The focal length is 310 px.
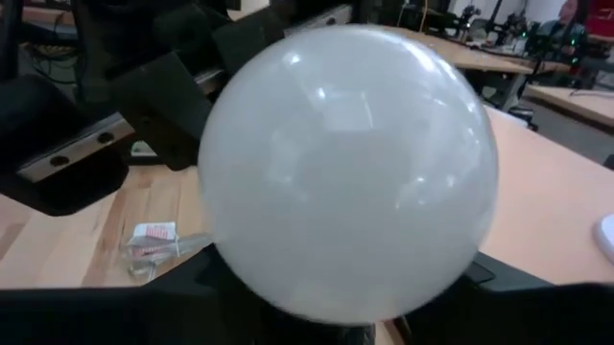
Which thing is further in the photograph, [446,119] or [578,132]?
[578,132]

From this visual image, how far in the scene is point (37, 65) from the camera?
1776mm

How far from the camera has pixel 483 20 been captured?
306.8cm

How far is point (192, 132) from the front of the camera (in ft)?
0.40

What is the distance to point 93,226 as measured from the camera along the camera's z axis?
41.4cm

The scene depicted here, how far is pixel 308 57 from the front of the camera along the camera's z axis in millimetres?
69

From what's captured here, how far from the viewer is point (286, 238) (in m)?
0.07

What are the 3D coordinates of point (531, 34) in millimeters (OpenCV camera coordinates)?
(1930, -1158, 2635)

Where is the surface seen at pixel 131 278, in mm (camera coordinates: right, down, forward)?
(-197, 124, 354)

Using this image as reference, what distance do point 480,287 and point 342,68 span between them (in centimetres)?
5.2

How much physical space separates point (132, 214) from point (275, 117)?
45.4 centimetres

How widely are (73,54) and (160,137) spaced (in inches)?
83.66

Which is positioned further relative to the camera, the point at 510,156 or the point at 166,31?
the point at 510,156

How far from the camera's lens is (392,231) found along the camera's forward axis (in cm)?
6.3

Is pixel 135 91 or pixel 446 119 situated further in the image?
pixel 135 91

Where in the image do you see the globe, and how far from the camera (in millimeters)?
(345, 172), 63 millimeters

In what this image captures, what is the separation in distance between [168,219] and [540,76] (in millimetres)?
3107

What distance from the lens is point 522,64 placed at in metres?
2.40
